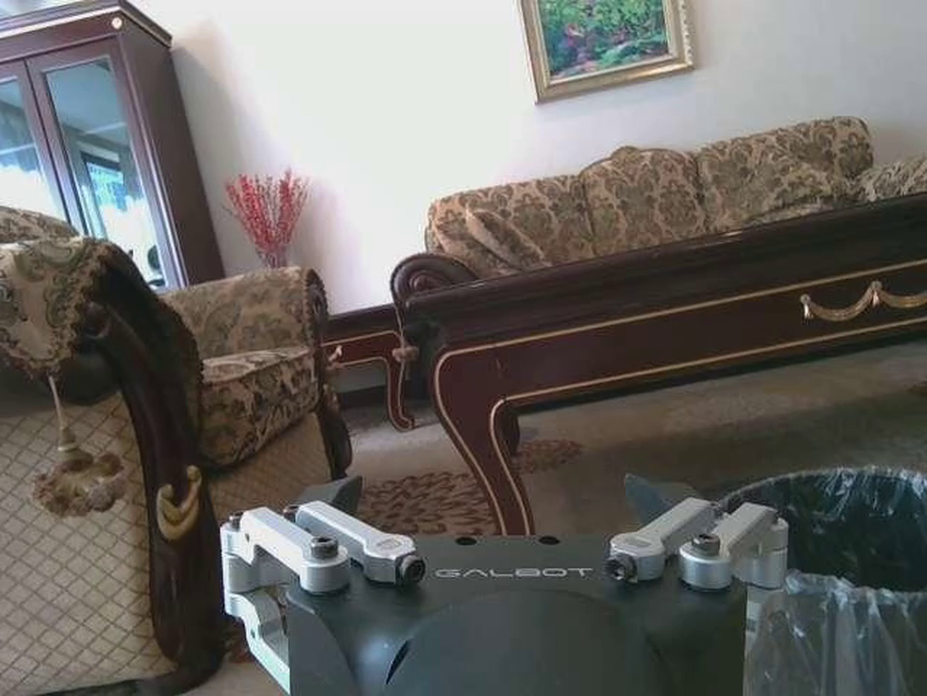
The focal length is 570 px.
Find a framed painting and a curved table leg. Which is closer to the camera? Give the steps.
Framed painting: pixel (587, 44), depth ≈ 281.5 cm
Curved table leg: pixel (478, 419), depth ≈ 95.5 cm
Depths: 95.5 < 281.5
Closer to the camera: curved table leg
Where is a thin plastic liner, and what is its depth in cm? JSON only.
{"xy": [845, 631], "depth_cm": 36.8}
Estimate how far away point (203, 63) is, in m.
2.906
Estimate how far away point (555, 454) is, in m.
1.614
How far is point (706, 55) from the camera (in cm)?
279.8
